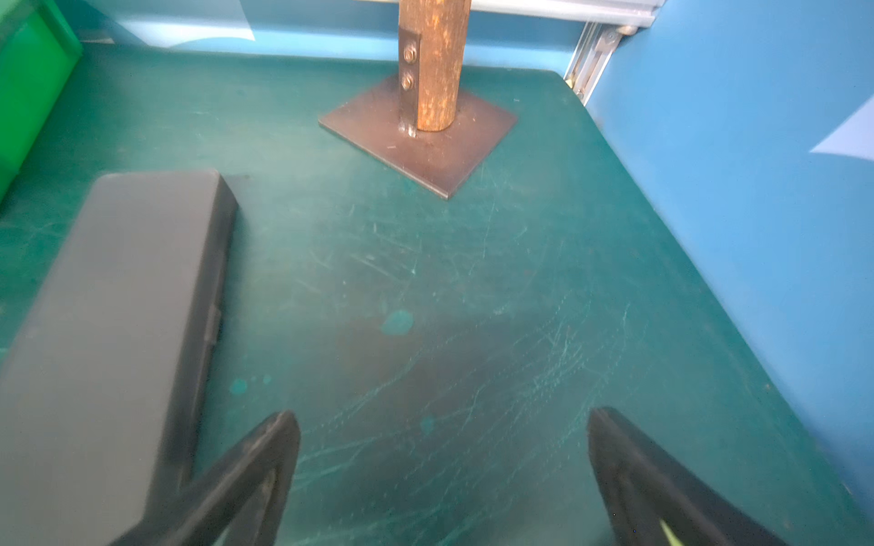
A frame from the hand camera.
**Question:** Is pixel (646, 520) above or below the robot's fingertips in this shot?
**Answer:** below

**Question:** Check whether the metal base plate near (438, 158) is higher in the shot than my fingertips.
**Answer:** yes

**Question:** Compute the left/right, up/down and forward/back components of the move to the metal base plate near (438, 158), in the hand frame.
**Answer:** 0.1 centimeters left, 4.2 centimeters up and 21.9 centimeters forward

